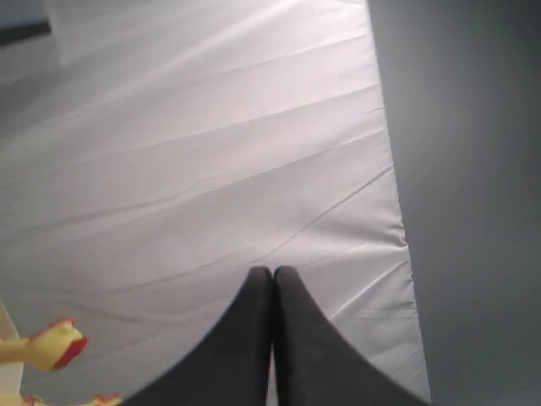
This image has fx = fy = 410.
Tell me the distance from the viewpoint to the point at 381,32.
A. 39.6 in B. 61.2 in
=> A.
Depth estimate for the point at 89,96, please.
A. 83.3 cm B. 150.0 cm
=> A.
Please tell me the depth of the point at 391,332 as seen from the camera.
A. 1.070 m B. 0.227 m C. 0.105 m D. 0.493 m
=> A.
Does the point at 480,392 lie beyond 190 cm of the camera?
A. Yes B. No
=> B.
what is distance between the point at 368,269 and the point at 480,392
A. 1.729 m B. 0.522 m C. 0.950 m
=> B.
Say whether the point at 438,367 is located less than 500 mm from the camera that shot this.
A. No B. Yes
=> A.
